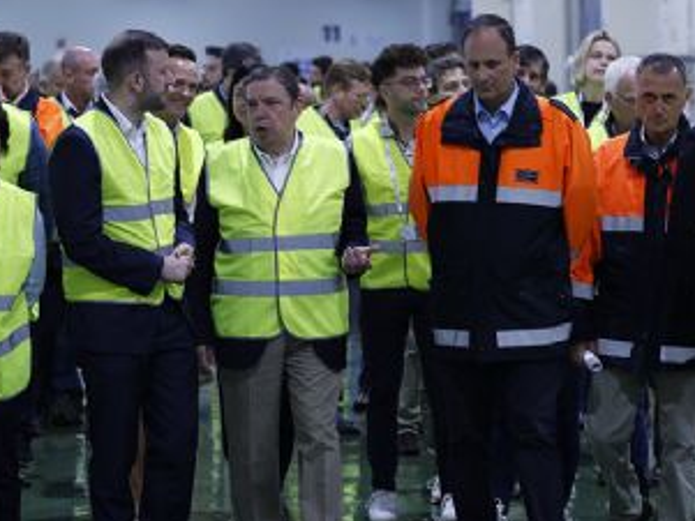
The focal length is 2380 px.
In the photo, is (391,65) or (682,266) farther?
(391,65)

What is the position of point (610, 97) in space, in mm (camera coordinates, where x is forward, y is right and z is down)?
(8356, 922, -571)

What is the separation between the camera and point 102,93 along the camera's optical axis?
23.7 feet

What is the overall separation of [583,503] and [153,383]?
2411 mm

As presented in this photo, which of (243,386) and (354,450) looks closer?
(243,386)

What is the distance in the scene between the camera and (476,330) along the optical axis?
7.01 meters

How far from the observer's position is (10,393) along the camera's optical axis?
6908 millimetres

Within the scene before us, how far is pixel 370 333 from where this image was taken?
339 inches

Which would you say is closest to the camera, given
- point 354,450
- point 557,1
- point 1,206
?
point 1,206

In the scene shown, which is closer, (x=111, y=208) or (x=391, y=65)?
(x=111, y=208)

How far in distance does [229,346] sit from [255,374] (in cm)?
12

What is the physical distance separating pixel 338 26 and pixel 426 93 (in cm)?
2446

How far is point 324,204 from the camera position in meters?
7.29

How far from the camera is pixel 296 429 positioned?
24.0 ft

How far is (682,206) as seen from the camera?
6.97m

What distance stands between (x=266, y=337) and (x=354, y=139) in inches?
54.2

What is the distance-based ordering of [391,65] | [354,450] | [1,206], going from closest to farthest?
[1,206]
[391,65]
[354,450]

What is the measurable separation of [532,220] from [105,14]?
2625cm

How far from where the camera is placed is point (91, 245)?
7006 mm

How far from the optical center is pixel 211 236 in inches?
289

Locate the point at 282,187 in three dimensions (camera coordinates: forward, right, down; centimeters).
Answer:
(728, -20, -22)

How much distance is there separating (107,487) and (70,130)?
1.08 meters

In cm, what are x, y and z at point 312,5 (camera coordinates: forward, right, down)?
(3278, -48, -352)
